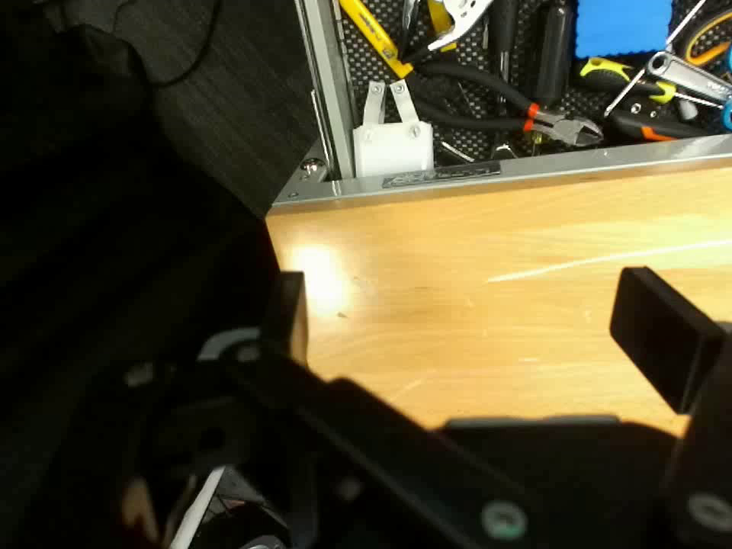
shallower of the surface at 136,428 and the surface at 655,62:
the surface at 136,428
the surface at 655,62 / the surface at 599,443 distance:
51.7 cm
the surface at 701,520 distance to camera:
6.6 cm
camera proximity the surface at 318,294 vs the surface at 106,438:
the surface at 106,438
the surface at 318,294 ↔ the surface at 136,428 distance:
46.0 cm
